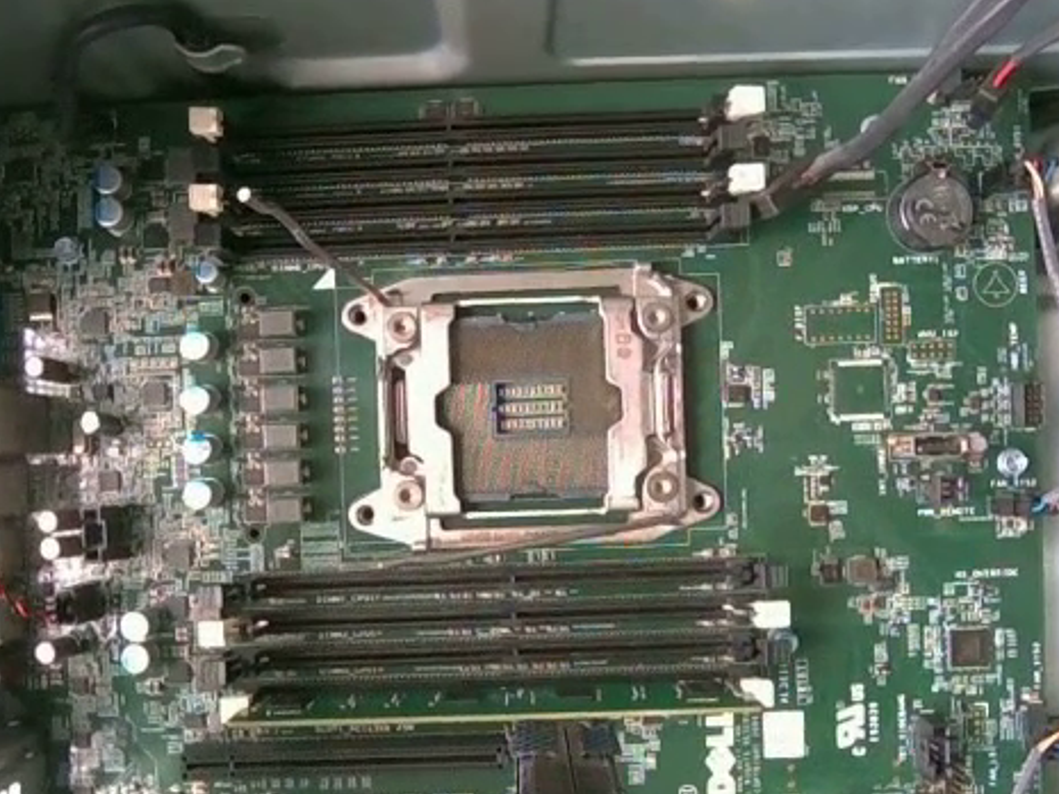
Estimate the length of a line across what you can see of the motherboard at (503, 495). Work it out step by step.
Real size ≈ 28.5 cm
Edge pixels: (30, 524), (1037, 464)
Size in pixels = √((1037 - 30)² + (524 - 464)²) = 1009 px
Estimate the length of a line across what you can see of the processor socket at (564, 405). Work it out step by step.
Real size ≈ 8.5 cm
Edge pixels: (380, 412), (682, 402)
Size in pixels = √((682 - 380)² + (412 - 402)²) = 302 px
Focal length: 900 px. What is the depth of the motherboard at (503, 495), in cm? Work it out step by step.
Distance = focal length × real size / size in pixels = 900 × 28.5 / 1009 = 25.4 cm
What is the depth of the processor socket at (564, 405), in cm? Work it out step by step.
Distance = focal length × real size / size in pixels = 900 × 8.5 / 302 = 25.3 cm
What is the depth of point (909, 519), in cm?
25.6
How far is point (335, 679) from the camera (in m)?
0.256
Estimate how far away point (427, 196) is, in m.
0.254
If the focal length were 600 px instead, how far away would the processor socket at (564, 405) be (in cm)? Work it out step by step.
Distance = focal length × real size / size in pixels = 600 × 8.5 / 302 = 16.9 cm
